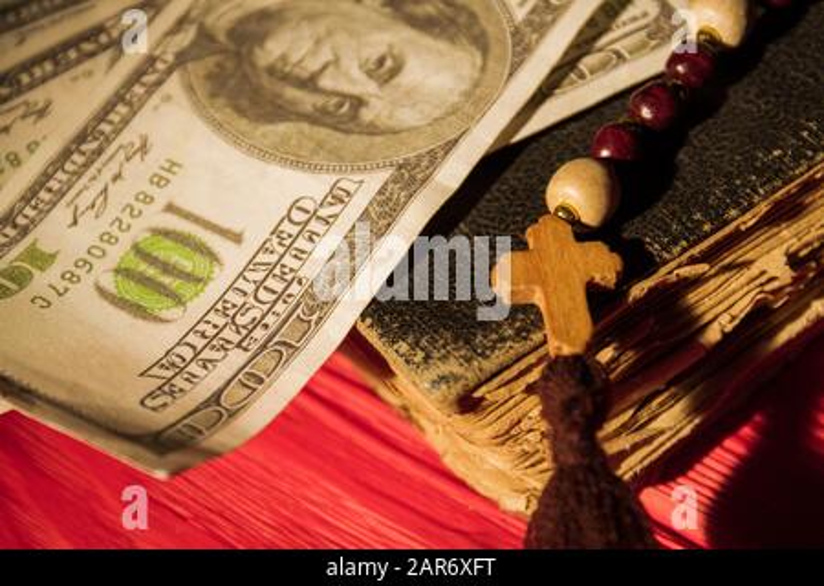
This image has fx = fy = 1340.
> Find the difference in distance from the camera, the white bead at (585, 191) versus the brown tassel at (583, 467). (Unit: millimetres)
The depth of the white bead at (585, 191) exceeds that of the brown tassel at (583, 467) by 39mm.
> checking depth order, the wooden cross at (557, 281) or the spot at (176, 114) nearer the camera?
Comparing how far the wooden cross at (557, 281) and the spot at (176, 114) are from the camera, the nearer is the wooden cross at (557, 281).
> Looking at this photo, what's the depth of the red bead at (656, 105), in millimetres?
The red bead at (656, 105) sits 297mm from the camera.
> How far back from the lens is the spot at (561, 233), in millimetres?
The spot at (561, 233) sits 273mm from the camera.
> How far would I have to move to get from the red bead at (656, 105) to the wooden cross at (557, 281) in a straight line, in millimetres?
The direct distance between the red bead at (656, 105) and the wooden cross at (557, 281) works out to 56mm.
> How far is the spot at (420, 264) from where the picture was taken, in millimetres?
The spot at (420, 264) appears at a camera distance of 290mm.
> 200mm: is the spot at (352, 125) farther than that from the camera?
Yes
